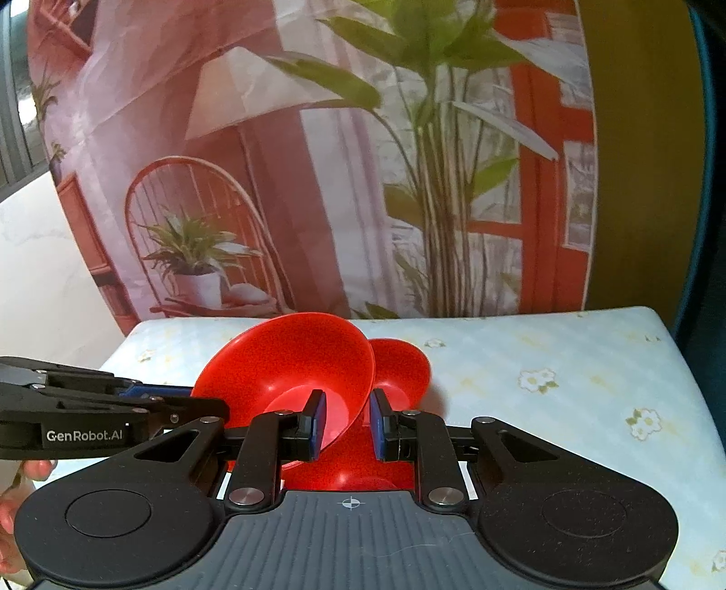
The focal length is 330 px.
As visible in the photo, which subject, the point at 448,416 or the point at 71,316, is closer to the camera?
the point at 448,416

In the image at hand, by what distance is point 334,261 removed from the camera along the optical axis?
0.551 meters

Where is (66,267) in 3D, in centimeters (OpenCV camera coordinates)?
(-97.5, -16.9, 86.7)

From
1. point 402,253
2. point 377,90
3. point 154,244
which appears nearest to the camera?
point 377,90

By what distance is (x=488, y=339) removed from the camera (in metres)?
0.407

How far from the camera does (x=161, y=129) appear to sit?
482 millimetres

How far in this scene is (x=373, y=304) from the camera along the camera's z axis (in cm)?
57.5

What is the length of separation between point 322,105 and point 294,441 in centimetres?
44.3

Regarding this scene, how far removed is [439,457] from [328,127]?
1.484ft

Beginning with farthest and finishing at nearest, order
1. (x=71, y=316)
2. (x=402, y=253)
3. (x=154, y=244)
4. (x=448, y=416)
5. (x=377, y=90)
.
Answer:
(x=71, y=316)
(x=154, y=244)
(x=402, y=253)
(x=377, y=90)
(x=448, y=416)

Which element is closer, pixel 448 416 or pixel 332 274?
pixel 448 416

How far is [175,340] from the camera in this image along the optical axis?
573 millimetres

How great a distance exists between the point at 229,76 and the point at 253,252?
315 mm

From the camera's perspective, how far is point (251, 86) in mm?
401

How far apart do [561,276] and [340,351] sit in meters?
0.390

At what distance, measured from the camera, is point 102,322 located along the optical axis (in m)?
1.009

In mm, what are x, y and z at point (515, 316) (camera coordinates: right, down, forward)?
(239, 0, 444)

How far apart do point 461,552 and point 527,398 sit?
1.065 ft

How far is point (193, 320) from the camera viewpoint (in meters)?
0.634

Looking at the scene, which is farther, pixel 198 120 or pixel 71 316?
pixel 71 316

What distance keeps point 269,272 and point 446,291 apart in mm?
314

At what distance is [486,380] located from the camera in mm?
351

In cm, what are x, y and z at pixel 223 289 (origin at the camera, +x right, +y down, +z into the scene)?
(-25.6, -5.7, 66.7)
